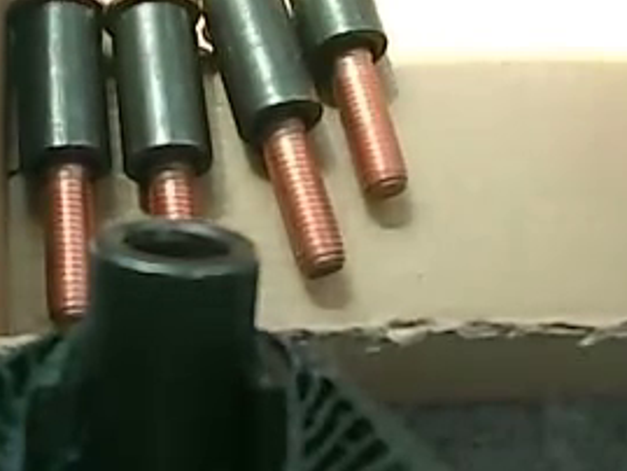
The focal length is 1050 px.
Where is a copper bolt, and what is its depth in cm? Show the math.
Location: (315, 238)
Edge pixels: (277, 124), (327, 274)
Size in pixels = sqrt((327 - 277)^2 + (274 - 124)^2) = 158 px
Physical size ≈ 3.2 cm
Distance from the camera = focal length * physical size / size in pixels = 1050 * 3.2 / 158 = 21.3 cm
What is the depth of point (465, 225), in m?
0.212
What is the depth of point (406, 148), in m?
0.220
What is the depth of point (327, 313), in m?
0.202
